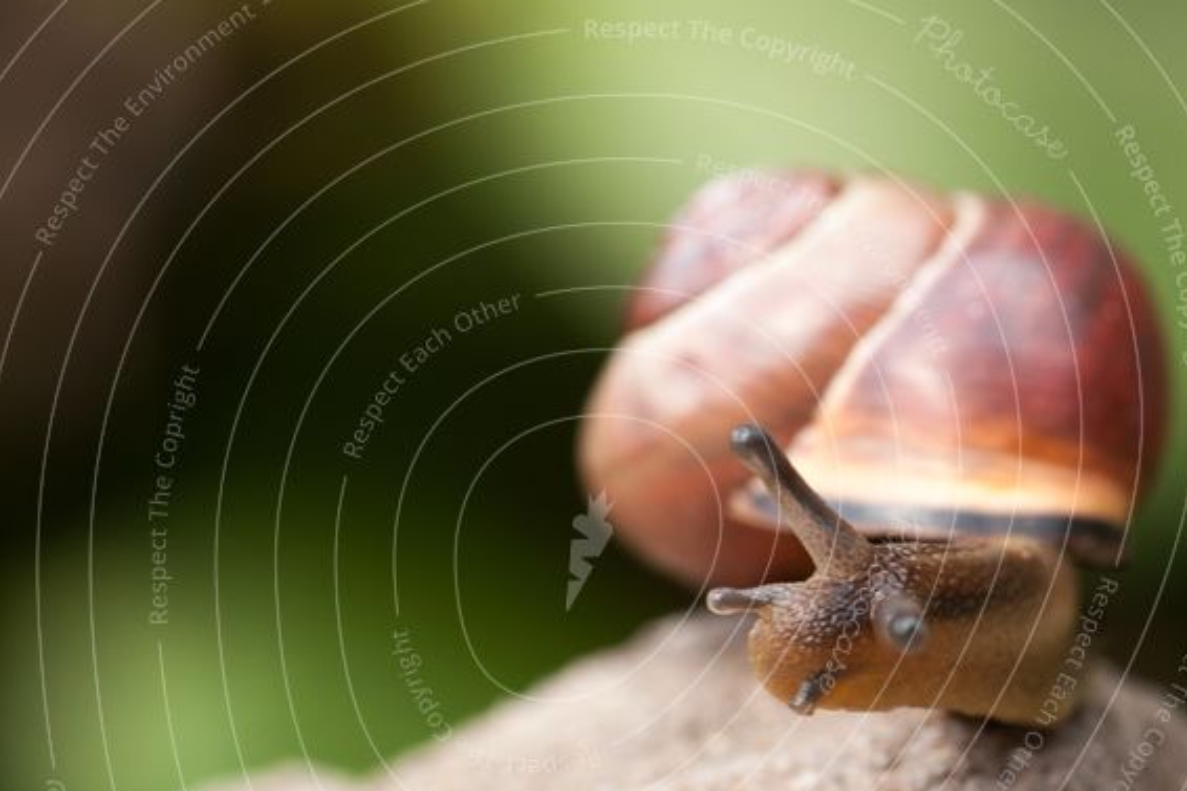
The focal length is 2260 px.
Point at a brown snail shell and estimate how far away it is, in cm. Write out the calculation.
Pixel: (879, 372)
Edges: (598, 385), (1160, 364)
Apparent size = √((1160 − 598)² + (385 − 364)²) = 562 px
Real size ≈ 1.9 cm
Distance = focal length × real size ÷ apparent size = 2260 × 1.9 ÷ 562 = 7.6 cm
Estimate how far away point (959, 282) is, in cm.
7.6
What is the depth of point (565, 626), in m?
0.109
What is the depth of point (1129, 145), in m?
0.104
